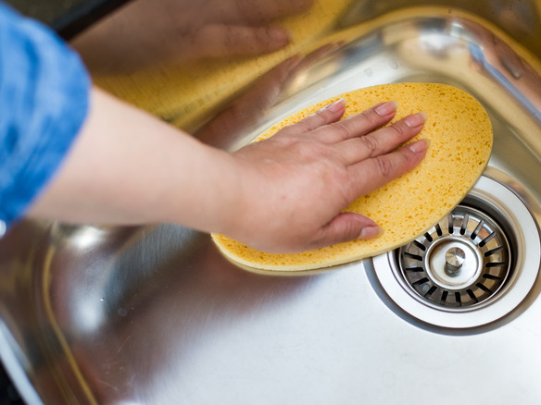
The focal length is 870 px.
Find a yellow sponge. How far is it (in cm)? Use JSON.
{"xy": [406, 191], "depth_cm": 53.9}
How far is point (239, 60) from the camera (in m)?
0.545
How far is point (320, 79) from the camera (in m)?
0.582
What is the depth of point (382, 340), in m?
0.509
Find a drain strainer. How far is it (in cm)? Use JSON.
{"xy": [467, 261], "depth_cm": 54.4}
